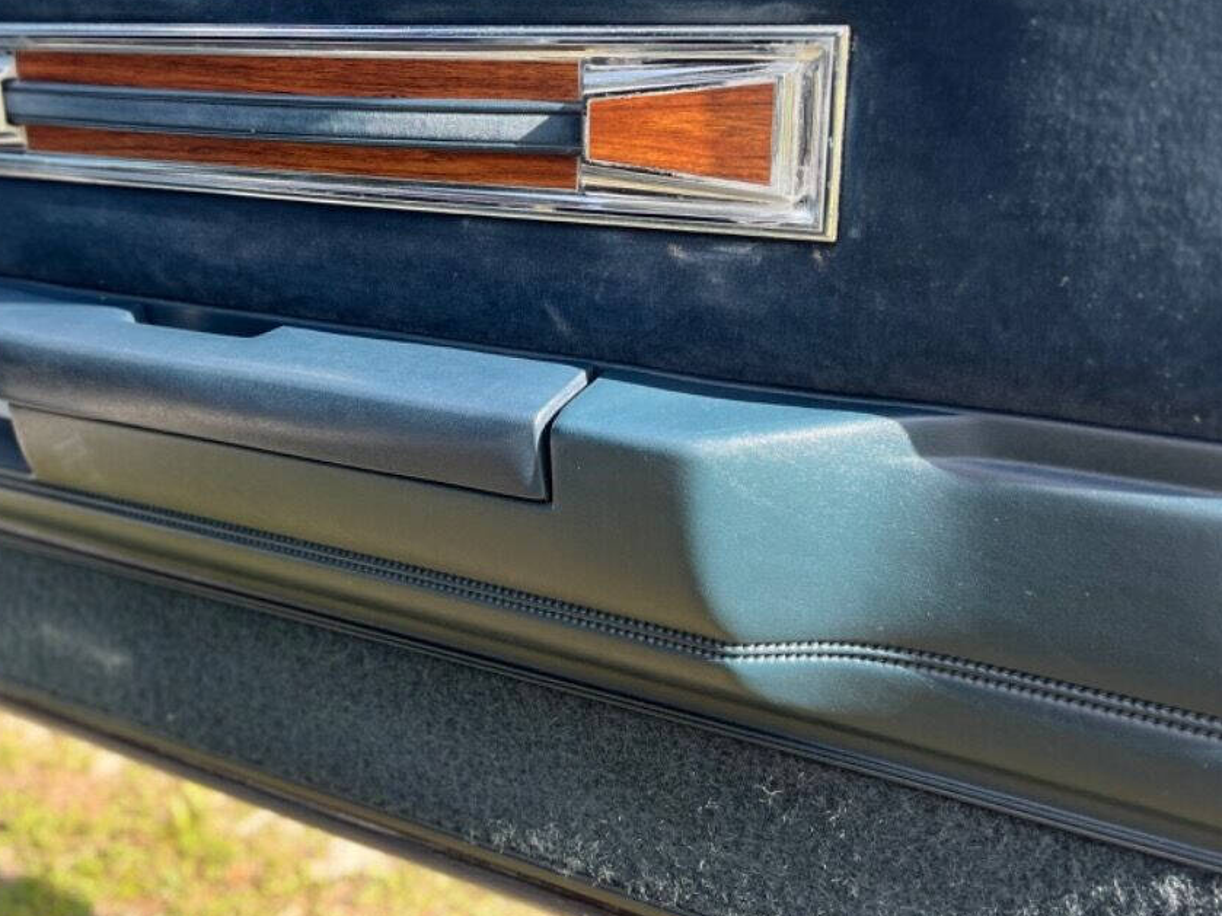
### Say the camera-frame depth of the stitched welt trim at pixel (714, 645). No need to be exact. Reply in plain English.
The depth is 1133mm.

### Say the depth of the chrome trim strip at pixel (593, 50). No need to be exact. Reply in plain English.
The depth is 1145mm.

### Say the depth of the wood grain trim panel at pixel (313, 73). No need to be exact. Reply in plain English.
The depth is 1233mm.

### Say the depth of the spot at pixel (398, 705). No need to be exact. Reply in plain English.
The depth is 1273mm.

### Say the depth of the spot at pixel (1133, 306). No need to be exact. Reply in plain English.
The depth is 1042mm.

